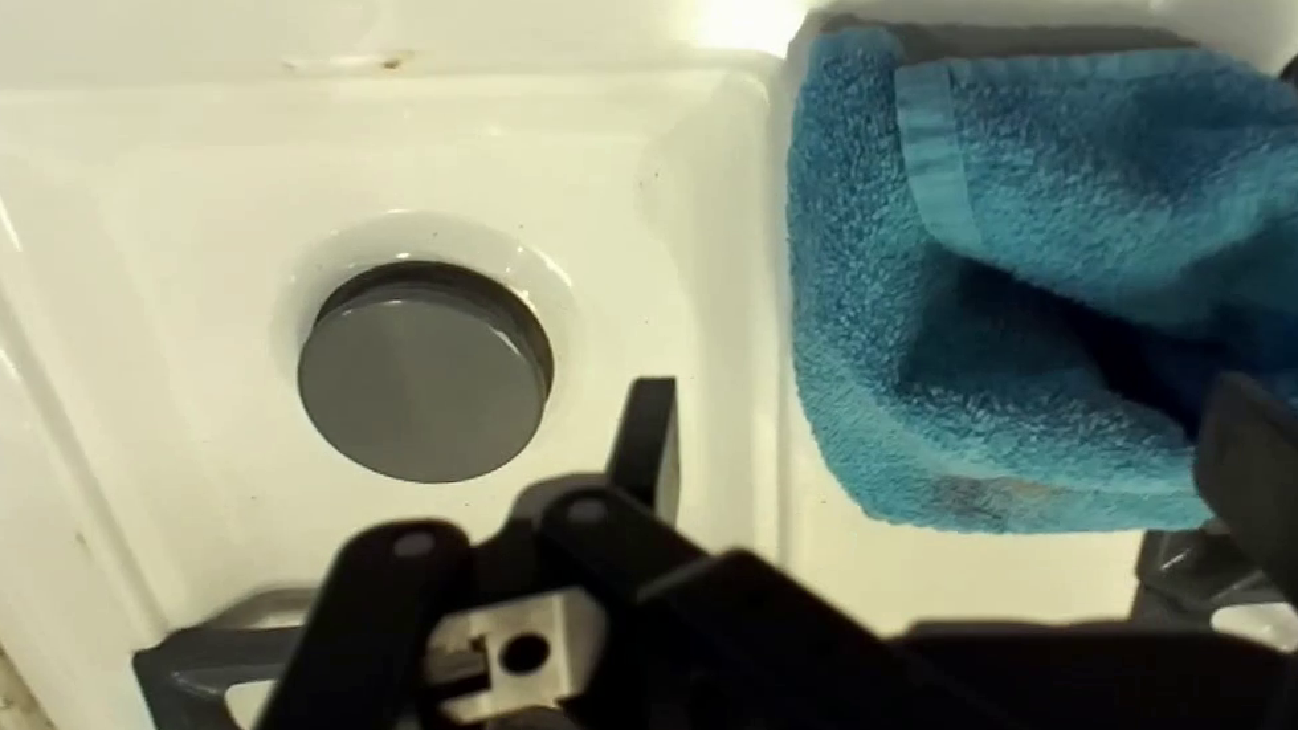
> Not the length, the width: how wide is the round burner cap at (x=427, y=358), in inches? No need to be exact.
Approx. 3 inches.
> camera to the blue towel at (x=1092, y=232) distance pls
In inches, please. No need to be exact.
Approx. 10 inches.
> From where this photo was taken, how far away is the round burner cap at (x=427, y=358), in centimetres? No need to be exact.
Approx. 32 centimetres.
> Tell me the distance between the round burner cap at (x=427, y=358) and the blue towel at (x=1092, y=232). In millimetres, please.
Approx. 209 millimetres.
